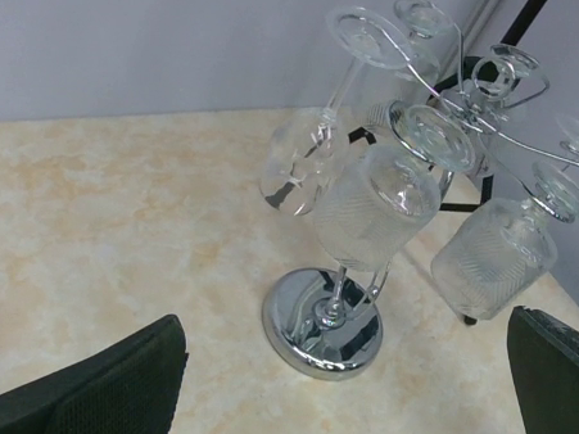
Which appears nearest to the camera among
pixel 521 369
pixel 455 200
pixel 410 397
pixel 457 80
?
pixel 521 369

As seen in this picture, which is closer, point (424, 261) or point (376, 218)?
point (376, 218)

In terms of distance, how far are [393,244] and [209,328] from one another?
0.28 metres

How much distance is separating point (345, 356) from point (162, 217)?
27.6 centimetres

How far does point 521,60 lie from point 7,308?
53.5cm

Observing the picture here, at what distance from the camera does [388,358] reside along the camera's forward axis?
65.0 centimetres

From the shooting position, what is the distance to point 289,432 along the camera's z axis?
0.55 meters

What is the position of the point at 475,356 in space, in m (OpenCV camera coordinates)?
(0.245, 0.183, 0.698)

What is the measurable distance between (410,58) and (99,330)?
1.274 ft

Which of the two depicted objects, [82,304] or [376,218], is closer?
[376,218]

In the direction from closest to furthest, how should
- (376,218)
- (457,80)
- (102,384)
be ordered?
(102,384) < (376,218) < (457,80)

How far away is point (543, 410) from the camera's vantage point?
114 mm

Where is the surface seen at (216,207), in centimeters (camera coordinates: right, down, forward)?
(-9.1, -1.1, 73.1)

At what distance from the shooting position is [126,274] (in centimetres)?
61.8

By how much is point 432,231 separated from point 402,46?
0.46 metres

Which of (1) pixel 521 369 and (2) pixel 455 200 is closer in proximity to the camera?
(1) pixel 521 369

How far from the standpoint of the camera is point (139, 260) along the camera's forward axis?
2.083ft

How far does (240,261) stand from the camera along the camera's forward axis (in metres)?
0.68

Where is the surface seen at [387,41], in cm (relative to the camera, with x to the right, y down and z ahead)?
(7.6, -13.5, 43.0)

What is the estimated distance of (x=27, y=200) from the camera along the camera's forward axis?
64.3cm

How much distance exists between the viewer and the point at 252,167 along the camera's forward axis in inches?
31.84

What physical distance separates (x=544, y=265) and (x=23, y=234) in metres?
0.51

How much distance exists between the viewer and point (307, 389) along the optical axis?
0.59m
